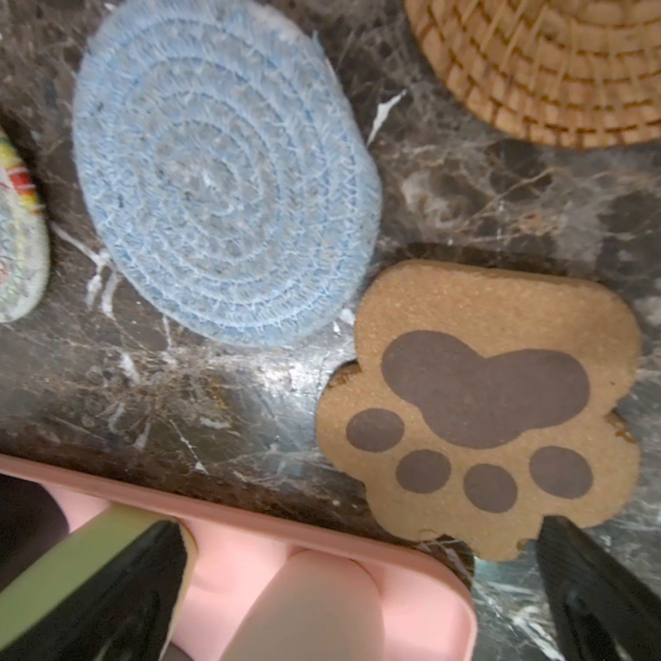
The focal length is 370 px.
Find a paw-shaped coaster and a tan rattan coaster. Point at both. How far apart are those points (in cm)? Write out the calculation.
Paw-shaped coaster: pixel (469, 421), depth ≈ 13.7 cm
Tan rattan coaster: pixel (572, 72), depth ≈ 9.0 cm
Gap across the image ≈ 9.1 cm
Depth gap = 13.7 - 9.0 = 4.7 cm
Straight-line distance = √(gap across the image² + depth gap²) = √(9.1² + 4.7²) = 10.2 cm
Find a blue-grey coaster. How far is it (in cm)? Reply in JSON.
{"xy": [231, 180], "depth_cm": 11.9}
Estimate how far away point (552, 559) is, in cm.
8.9
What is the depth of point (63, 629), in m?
0.06
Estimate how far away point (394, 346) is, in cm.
13.1
